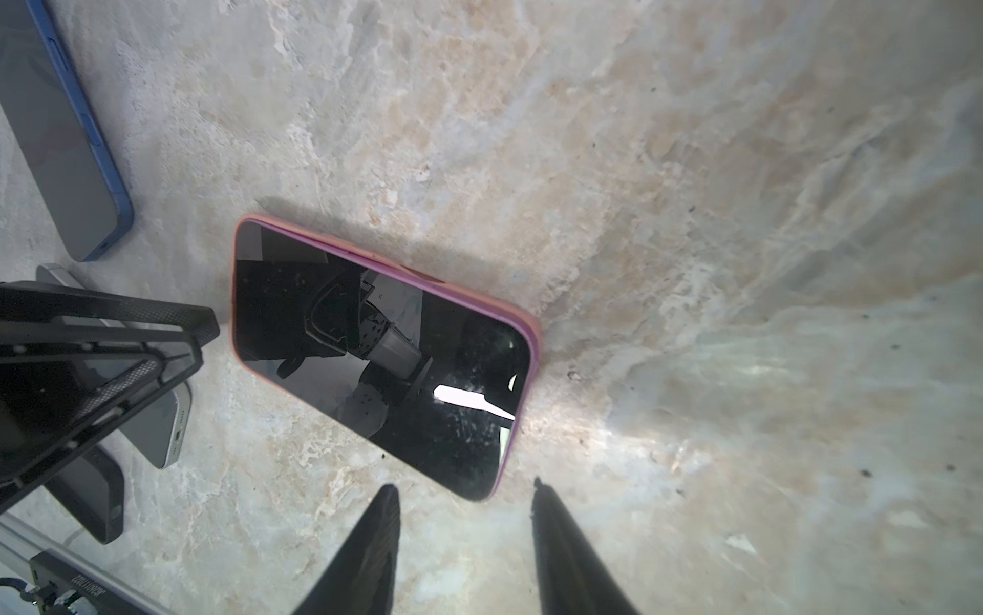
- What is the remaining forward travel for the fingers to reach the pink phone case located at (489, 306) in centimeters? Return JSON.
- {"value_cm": 5.0}
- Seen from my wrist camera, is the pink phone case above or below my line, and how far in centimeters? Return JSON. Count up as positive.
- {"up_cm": 3.2}
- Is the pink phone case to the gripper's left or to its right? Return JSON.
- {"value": "right"}
